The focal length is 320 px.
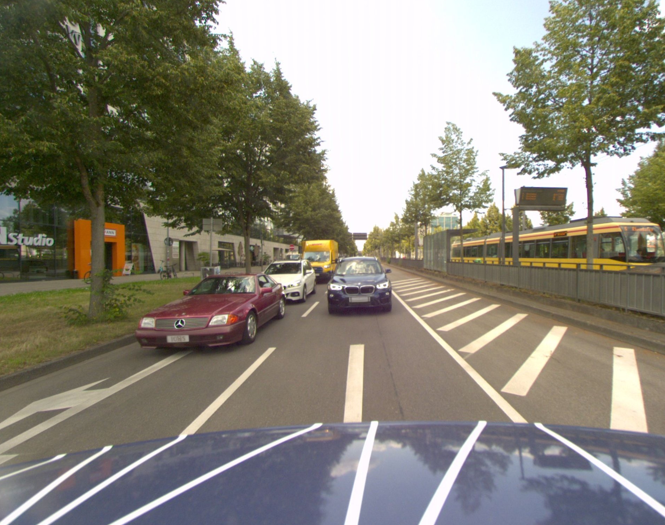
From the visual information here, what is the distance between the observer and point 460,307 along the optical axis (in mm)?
9729

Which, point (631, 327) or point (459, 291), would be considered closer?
point (631, 327)

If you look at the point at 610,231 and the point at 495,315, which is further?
the point at 610,231

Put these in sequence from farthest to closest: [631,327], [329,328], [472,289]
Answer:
[472,289] → [329,328] → [631,327]

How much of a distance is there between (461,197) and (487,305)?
853 cm

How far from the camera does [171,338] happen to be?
5516 mm

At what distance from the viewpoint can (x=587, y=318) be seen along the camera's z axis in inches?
247

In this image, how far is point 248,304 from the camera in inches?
266

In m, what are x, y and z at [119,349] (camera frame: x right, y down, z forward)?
(-3.95, 1.65, 6.67)

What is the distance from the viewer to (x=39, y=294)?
14.6m

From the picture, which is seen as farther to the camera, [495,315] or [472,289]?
[472,289]

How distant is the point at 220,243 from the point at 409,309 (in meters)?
40.2

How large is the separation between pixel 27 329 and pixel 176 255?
2728cm

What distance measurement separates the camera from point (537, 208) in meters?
9.92

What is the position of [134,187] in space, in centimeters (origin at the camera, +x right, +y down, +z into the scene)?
(-545, -210, 984)

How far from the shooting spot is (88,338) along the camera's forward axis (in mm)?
7127

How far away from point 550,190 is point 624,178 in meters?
12.7

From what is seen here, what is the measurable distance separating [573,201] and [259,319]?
28.1 metres

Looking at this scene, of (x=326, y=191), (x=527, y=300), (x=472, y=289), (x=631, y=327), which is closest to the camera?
(x=631, y=327)

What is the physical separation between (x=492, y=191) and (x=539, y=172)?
741cm

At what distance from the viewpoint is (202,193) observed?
1088cm

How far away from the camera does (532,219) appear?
51895mm

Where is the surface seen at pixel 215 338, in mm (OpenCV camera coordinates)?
(-1838, 1241, 5502)
